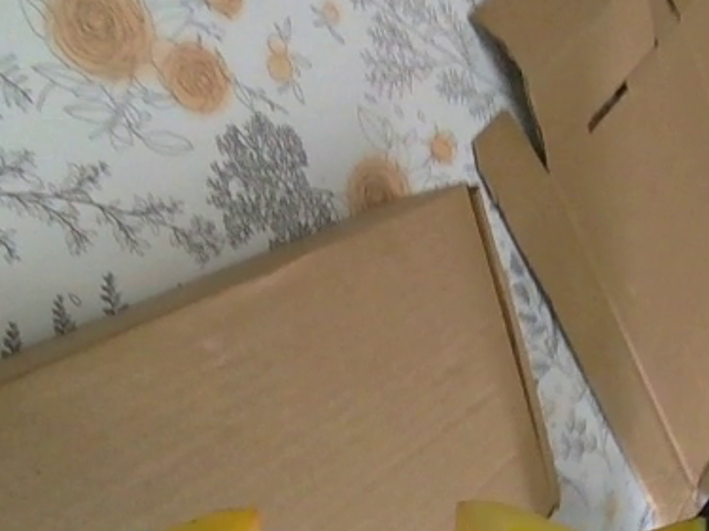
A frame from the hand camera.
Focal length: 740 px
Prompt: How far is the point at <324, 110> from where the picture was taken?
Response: 13.3 in.

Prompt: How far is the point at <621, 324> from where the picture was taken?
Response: 18.8 in.

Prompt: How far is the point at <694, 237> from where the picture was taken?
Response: 21.5 in.

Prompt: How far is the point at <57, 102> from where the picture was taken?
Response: 10.2 in.

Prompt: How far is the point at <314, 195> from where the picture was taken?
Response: 13.0 in.

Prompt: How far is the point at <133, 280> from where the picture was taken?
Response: 10.8 in.

